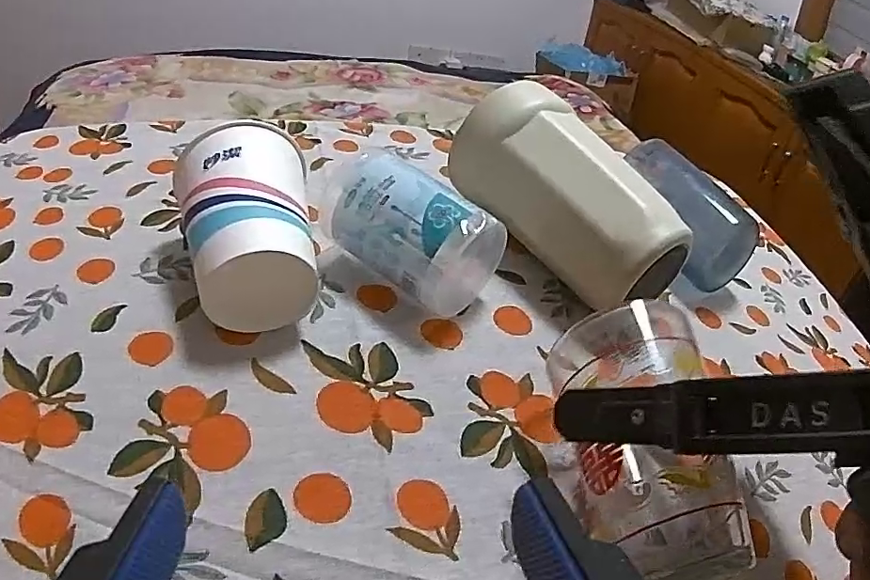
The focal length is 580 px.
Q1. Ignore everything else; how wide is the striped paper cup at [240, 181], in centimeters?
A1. Somewhere near 5.4 cm.

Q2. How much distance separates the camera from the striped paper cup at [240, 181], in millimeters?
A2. The depth is 242 mm.

